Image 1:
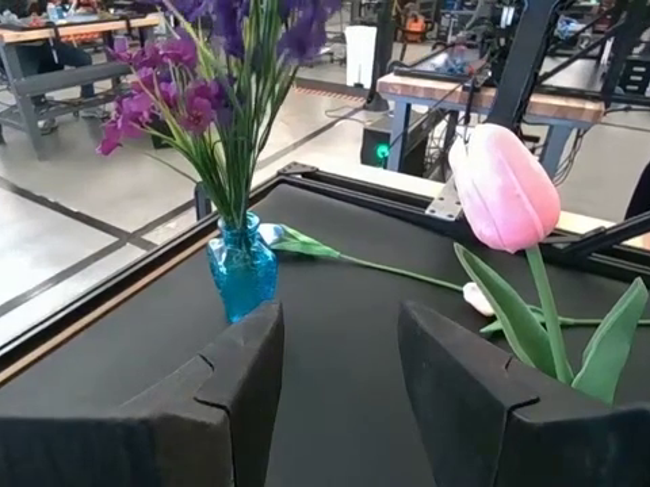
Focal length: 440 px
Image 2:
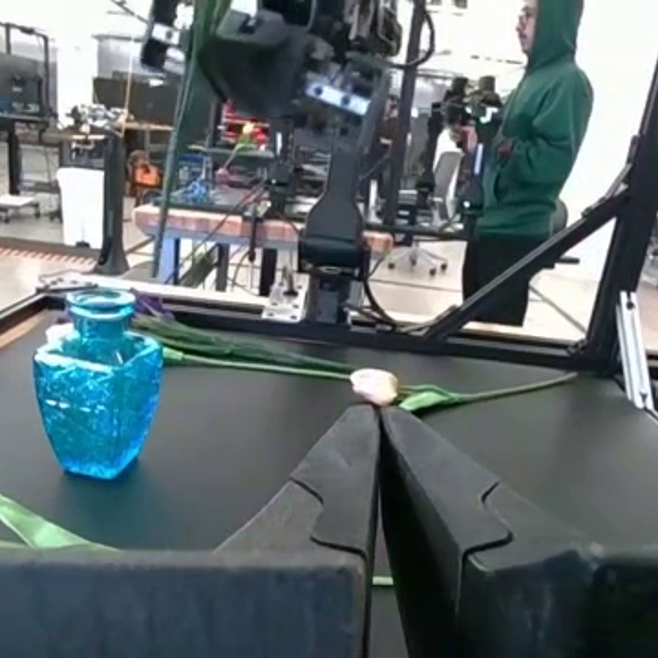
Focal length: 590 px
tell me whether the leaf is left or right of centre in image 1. Right.
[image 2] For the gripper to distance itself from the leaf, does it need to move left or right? Right.
